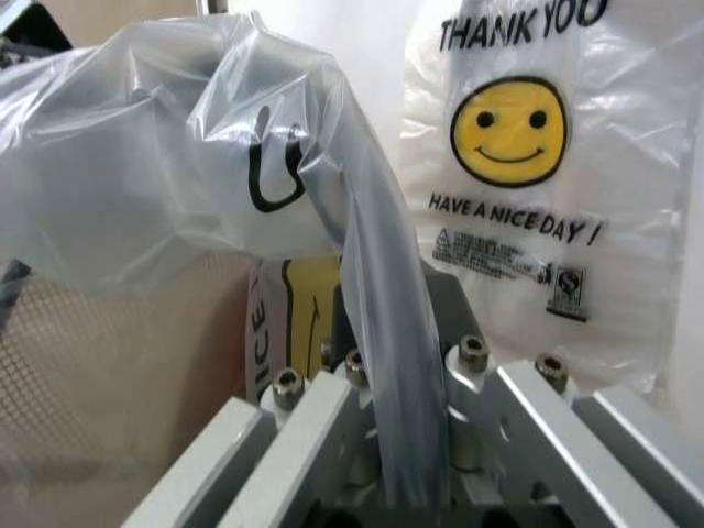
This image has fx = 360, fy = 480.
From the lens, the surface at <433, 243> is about 487mm away.
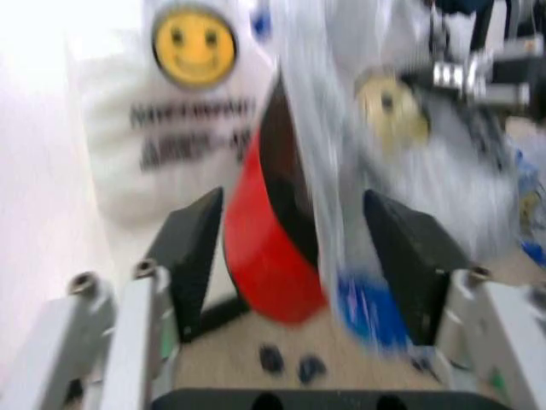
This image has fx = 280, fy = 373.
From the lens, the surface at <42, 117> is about 348mm away.
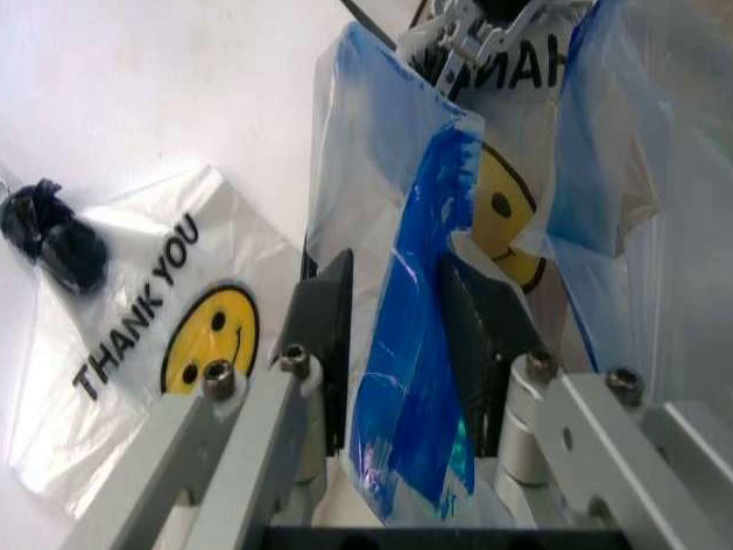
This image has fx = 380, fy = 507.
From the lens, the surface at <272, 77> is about 557mm away.
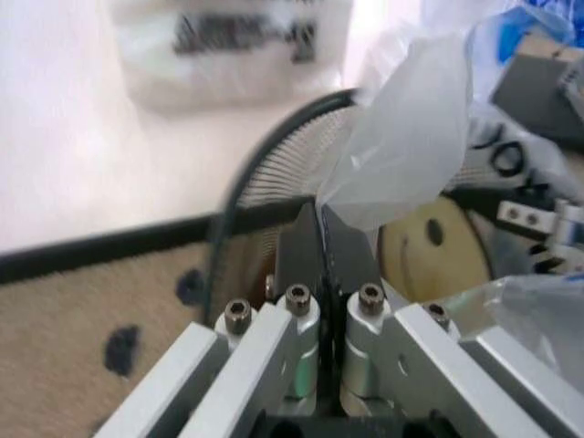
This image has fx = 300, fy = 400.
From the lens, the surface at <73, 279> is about 503mm away.
